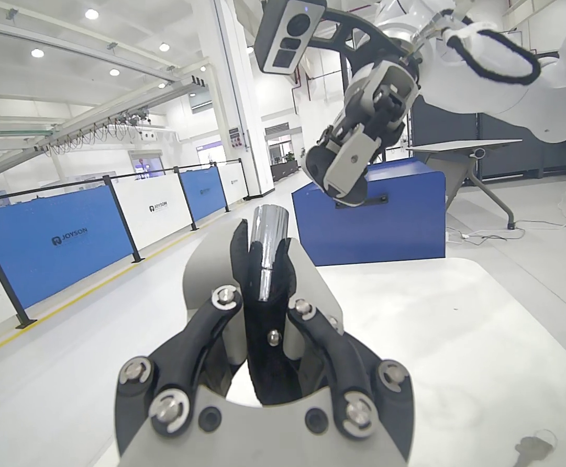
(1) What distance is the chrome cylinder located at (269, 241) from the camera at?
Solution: around 11.8cm
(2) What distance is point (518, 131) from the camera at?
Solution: around 323.5cm
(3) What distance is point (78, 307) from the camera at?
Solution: around 220.9cm
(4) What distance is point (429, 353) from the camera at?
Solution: around 36.9cm
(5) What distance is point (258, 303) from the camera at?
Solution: around 10.8cm
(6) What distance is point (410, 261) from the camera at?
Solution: around 66.8cm
